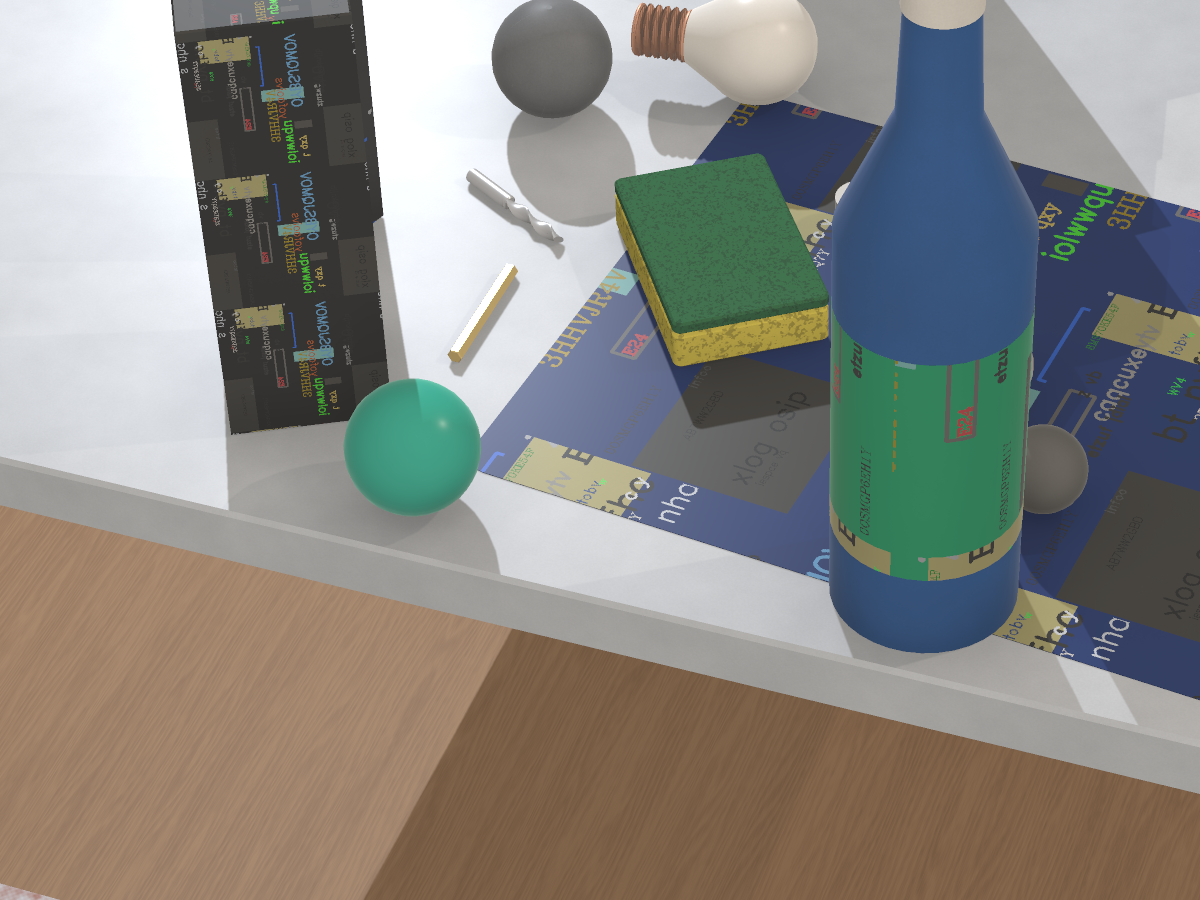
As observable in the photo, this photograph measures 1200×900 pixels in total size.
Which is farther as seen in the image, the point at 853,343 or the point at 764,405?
the point at 764,405

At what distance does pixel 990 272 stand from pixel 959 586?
0.15m

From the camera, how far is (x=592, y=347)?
155.1 centimetres

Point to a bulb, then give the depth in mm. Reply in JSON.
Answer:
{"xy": [734, 45], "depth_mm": 1641}

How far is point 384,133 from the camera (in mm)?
1673

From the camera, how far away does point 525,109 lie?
5.443 feet

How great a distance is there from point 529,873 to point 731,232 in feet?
3.12

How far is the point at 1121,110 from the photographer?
1.67 meters

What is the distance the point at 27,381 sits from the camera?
1.55 metres

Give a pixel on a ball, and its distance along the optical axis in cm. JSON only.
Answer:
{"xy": [412, 447], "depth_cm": 143.7}

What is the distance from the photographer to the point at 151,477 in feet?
4.92

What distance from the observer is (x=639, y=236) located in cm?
156.7

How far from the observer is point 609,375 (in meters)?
1.54

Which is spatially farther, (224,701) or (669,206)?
(224,701)

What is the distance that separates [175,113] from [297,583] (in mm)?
994

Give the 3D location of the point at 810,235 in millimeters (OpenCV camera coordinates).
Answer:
(95, -97, 1604)

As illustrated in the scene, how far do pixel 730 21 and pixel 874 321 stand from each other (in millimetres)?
376

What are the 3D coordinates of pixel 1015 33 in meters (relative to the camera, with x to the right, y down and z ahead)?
(0.200, -0.201, 1.714)

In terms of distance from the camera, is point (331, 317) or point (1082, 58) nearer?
point (331, 317)
